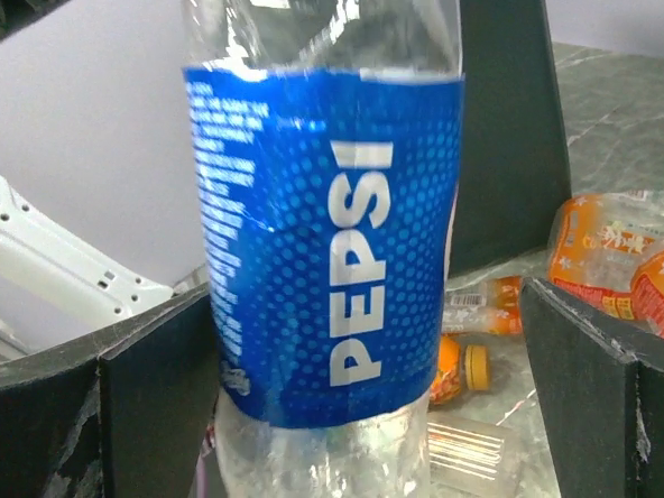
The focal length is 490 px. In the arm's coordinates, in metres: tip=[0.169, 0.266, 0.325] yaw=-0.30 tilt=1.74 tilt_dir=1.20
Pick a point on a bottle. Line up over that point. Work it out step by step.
Bottle: at (324, 68)
Spot straight below the gripper: below the image
Error right in the image: about 0.025 m
Error up in the image: about -0.027 m, ignoring height (the point only appears above the landing spot because of the viewpoint)
Image right, in the arm's axes = (cos(yaw), sin(yaw)) = (cos(-0.30), sin(-0.30)) = (0.955, -0.296)
Image up, in the arm's axes = (-sin(yaw), cos(yaw)) = (0.296, 0.955)
Move = error right * image right + error up * image up = 0.025 * (0.955, -0.296) + (-0.027) * (0.296, 0.955) = (0.016, -0.033) m
New position = tip + move = (0.169, 0.266) + (0.016, -0.033) = (0.185, 0.233) m
Distance to move = sqrt(0.016^2 + (-0.033)^2) = 0.037 m
Lined up to begin with (within 0.02 m)? 0.037 >= 0.02, so no
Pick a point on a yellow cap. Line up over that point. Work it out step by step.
Yellow cap: at (477, 352)
Spot straight below the gripper: below the image
Error right in the image: about -0.030 m
Error up in the image: about 0.164 m
Image right, in the arm's axes = (cos(yaw), sin(yaw)) = (cos(-0.30), sin(-0.30)) = (0.955, -0.296)
Image up, in the arm's axes = (-sin(yaw), cos(yaw)) = (0.296, 0.955)
Move = error right * image right + error up * image up = -0.030 * (0.955, -0.296) + 0.164 * (0.296, 0.955) = (0.020, 0.166) m
New position = tip + move = (0.169, 0.266) + (0.020, 0.166) = (0.189, 0.432) m
Distance to move = sqrt(0.020^2 + 0.166^2) = 0.167 m
Lined up to begin with (within 0.02 m)? 0.167 >= 0.02, so no
